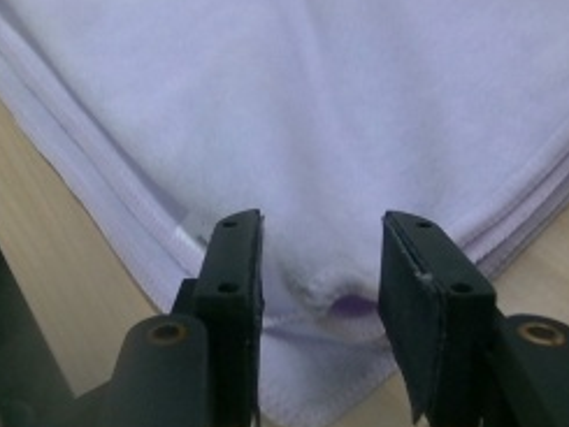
[INFO] nearer the camera, the towel at column 344, row 70 or the spot at pixel column 495, row 200: The spot at pixel column 495, row 200.
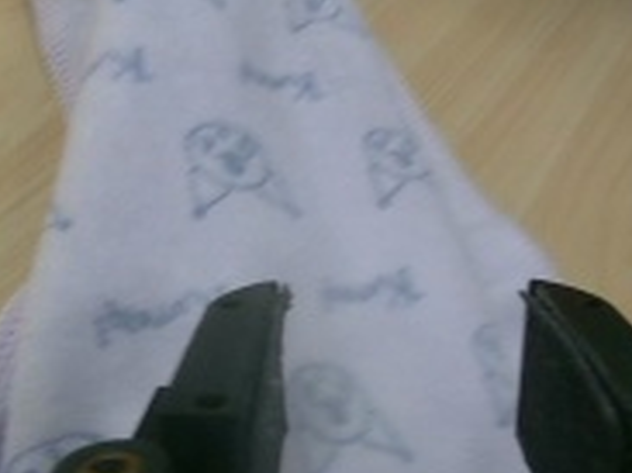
[INFO] nearer the camera, the spot at pixel column 170, row 112 or the spot at pixel column 91, row 340: The spot at pixel column 91, row 340.
